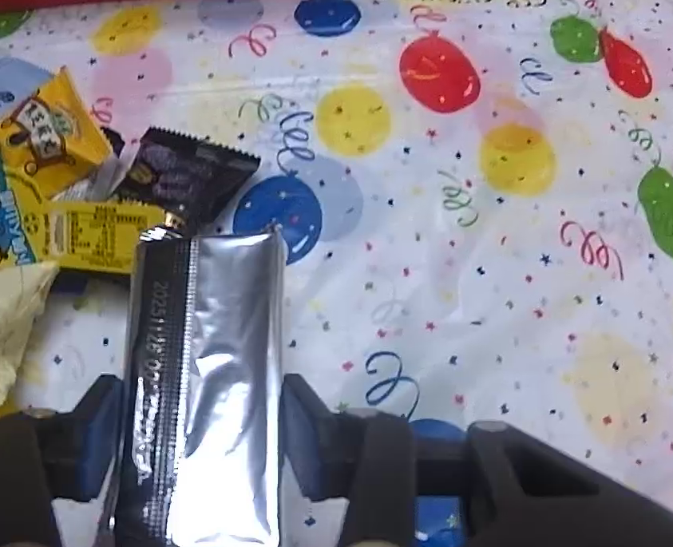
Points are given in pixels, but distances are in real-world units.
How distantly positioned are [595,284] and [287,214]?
0.471ft

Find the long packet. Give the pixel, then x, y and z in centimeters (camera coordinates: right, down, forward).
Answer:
(207, 384), at (-2.8, 2.5, 12.7)

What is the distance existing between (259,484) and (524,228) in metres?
0.18

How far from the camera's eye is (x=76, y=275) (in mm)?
235

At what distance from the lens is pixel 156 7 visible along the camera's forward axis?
0.32 metres

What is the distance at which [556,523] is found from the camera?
6.6 centimetres

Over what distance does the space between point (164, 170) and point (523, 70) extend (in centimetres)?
20.2

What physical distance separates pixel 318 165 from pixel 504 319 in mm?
108

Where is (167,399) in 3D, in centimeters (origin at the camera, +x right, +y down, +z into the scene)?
(-3.6, 2.8, 12.4)

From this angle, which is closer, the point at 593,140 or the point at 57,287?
the point at 57,287

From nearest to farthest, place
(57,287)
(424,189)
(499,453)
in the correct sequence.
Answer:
1. (499,453)
2. (57,287)
3. (424,189)

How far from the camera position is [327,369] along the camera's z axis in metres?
0.23

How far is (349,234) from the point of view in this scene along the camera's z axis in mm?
255

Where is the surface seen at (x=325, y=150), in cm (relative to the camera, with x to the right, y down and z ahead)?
(-0.4, -5.7, 27.5)

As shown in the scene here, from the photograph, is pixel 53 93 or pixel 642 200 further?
pixel 642 200

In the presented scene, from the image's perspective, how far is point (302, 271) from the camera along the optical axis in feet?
0.81

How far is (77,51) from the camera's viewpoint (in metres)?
0.30

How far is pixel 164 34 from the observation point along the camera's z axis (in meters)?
0.30
